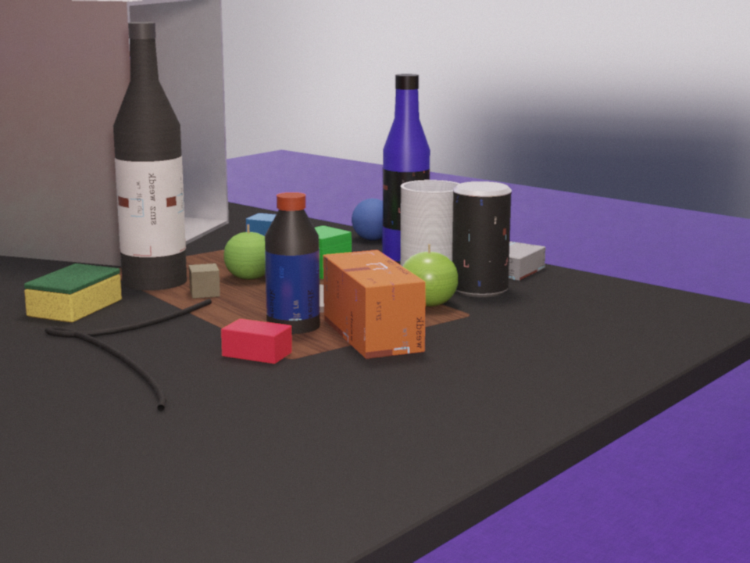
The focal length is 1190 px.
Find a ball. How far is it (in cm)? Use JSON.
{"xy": [369, 219], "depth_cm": 158.4}
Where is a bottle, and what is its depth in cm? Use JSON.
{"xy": [148, 174], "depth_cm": 134.2}
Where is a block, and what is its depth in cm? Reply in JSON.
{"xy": [204, 281], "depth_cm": 134.5}
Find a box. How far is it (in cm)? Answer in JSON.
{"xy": [374, 303], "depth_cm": 113.7}
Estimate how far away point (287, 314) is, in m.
1.22
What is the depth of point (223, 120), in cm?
167.3
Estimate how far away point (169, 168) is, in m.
1.35
